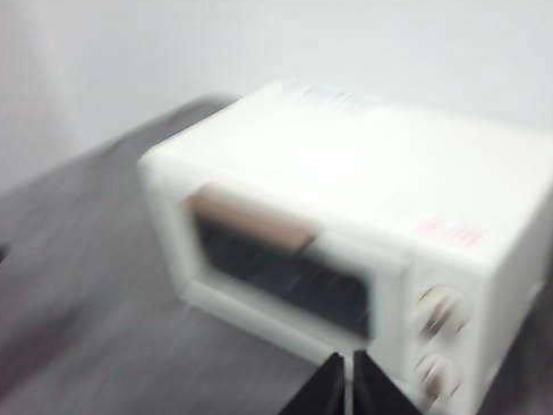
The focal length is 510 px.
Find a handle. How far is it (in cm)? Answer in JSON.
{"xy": [284, 233], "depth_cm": 41.4}
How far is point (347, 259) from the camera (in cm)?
41.8
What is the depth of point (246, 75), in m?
1.035
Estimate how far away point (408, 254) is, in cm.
37.6
